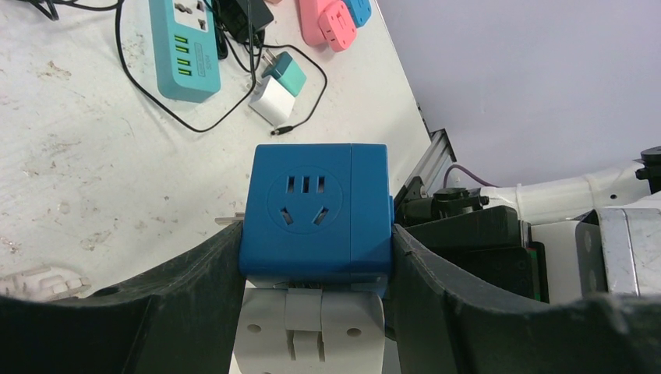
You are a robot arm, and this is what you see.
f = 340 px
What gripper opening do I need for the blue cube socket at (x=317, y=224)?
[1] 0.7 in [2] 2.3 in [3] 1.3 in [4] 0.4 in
[2]
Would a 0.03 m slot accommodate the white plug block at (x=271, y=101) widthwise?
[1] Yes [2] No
[2]
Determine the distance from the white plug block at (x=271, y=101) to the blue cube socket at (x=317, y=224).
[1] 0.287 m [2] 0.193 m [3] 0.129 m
[1]
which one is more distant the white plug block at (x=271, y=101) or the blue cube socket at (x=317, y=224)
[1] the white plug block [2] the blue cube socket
[1]
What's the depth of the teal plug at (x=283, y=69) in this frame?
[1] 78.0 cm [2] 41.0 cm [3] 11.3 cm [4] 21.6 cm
[2]
